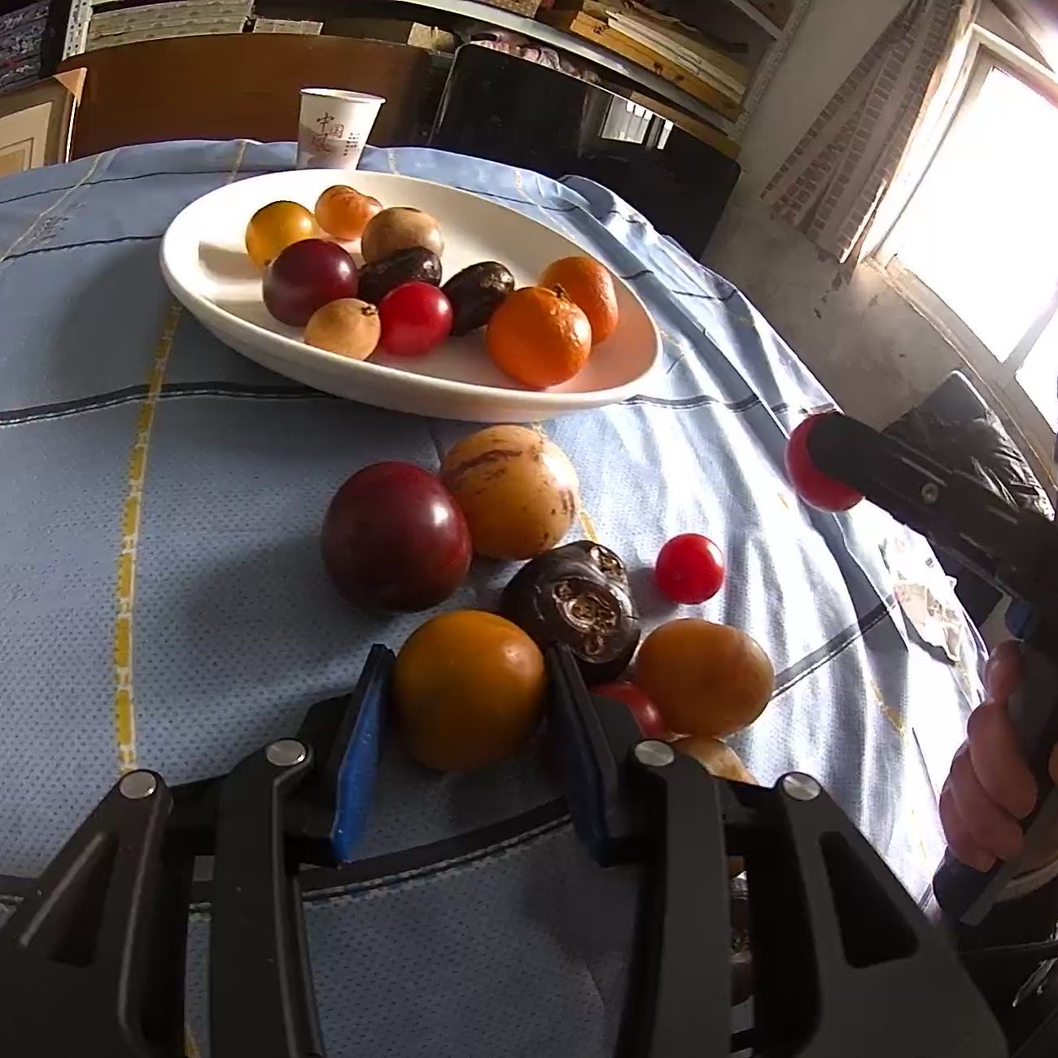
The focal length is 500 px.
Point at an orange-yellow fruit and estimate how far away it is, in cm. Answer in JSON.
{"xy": [468, 701], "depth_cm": 10.1}
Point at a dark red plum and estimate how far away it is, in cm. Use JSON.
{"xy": [395, 535], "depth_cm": 11.7}
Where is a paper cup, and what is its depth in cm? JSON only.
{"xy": [340, 131], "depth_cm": 30.0}
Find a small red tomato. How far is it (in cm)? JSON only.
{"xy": [689, 566], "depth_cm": 16.7}
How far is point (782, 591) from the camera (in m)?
0.203
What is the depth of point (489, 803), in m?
0.117
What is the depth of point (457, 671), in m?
0.103
